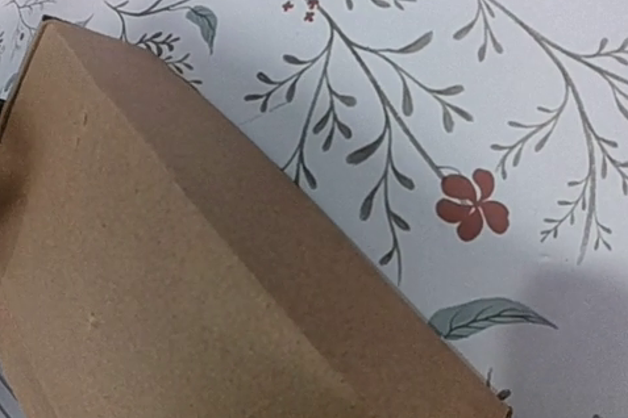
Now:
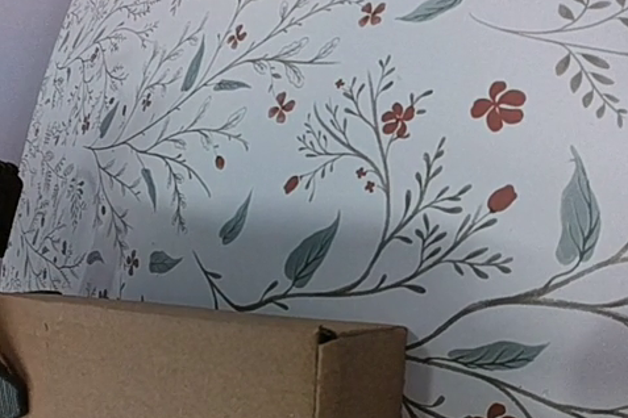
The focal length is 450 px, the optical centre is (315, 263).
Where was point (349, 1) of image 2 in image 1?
out of view
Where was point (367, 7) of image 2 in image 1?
out of view
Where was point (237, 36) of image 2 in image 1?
out of view
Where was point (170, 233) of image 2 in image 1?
[84, 3]
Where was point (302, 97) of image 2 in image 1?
out of view
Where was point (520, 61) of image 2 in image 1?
out of view
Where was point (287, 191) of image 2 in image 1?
out of view
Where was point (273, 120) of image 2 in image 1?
out of view
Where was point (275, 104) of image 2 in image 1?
out of view
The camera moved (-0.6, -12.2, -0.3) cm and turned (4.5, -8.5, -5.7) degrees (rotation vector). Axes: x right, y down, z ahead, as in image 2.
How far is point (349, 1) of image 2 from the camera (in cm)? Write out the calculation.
Match in image 1: out of view, so can't triangulate
Depth by eye ≈ 16.4 cm
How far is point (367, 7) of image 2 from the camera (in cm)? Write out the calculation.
Match in image 1: out of view, so can't triangulate
Depth by eye ≈ 15.7 cm
